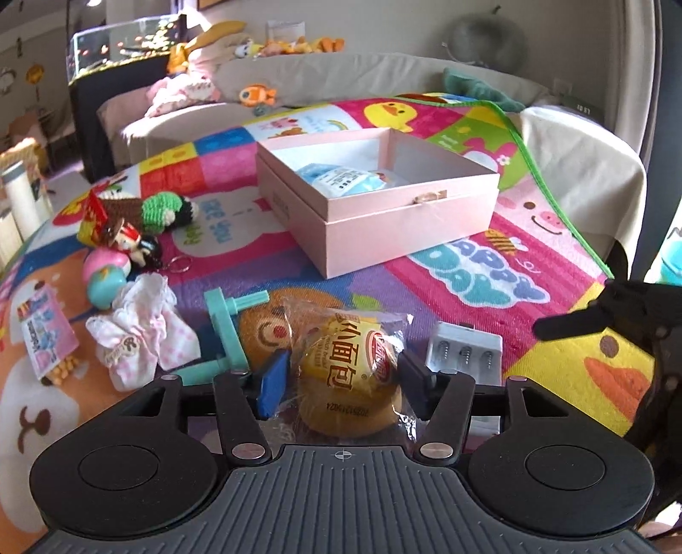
Query: The spot at column 235, row 28 vs the spot at column 191, row 444, which is nearer the lens?
Result: The spot at column 191, row 444
Query: Need depth of the spot at column 218, row 99 from the camera. A rough figure will do.
Result: 160cm
Query: The spot at column 467, row 31 farther than the spot at column 83, row 234 by? A rough figure will do.
Result: 66cm
